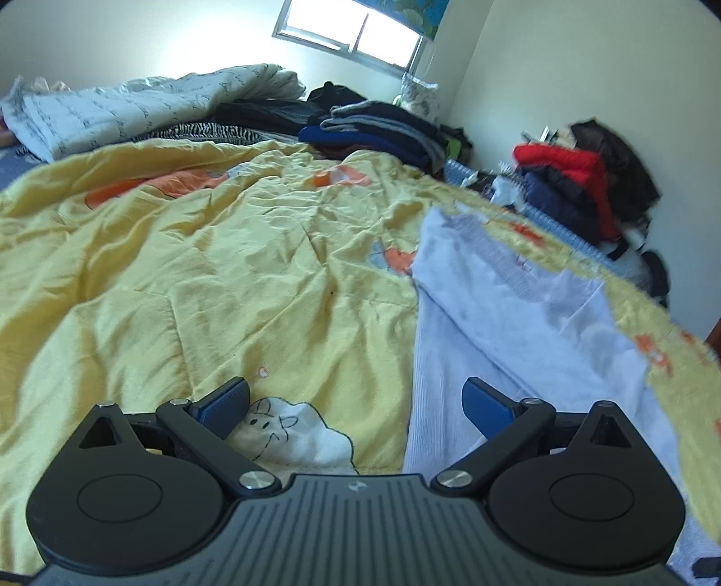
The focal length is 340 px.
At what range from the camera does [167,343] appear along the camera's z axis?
0.491 feet

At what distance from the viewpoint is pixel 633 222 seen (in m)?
1.327

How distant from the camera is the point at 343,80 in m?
1.826

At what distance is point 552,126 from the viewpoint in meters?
1.865

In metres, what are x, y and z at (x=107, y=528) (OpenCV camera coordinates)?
(-0.043, 0.039, 0.036)

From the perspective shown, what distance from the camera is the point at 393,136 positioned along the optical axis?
2.054 feet

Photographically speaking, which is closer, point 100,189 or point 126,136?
point 100,189

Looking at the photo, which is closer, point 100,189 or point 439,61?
point 100,189

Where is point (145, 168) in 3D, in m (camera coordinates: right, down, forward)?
(-0.243, -0.153, 0.311)

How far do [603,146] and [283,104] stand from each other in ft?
5.271

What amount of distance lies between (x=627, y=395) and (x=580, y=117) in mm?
2361

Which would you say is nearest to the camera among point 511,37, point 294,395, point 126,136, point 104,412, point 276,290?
point 104,412

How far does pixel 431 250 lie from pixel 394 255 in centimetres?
3.6

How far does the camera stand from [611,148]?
127.6 cm

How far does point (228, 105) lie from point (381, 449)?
0.839 metres

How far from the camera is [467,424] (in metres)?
0.171

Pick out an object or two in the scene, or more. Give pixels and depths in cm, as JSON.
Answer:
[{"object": "pale blanket", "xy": [135, 108], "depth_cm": 49.8}]

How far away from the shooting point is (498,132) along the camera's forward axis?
2213mm
